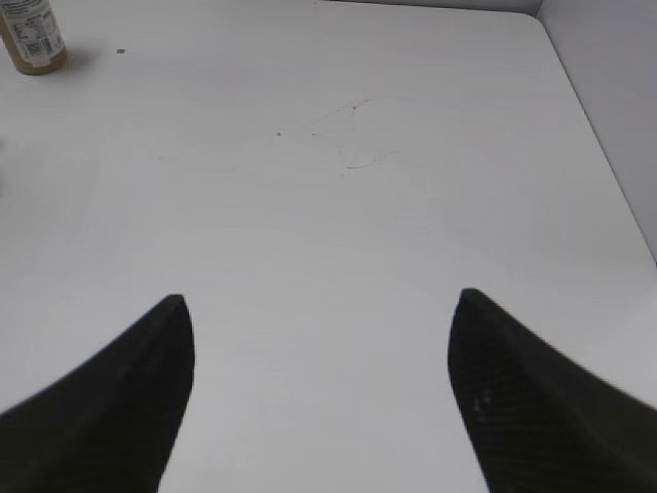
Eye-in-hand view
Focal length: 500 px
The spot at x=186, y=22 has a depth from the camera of 58 cm.
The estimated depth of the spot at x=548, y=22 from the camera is 61 cm.
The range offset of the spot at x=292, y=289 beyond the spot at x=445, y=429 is 6 cm.
